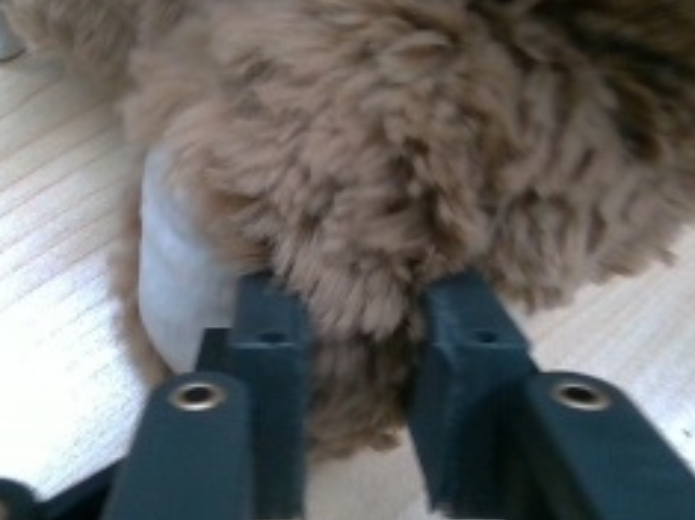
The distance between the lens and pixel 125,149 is 16 cm.
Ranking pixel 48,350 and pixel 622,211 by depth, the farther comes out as pixel 48,350.
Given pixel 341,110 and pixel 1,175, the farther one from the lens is pixel 1,175.
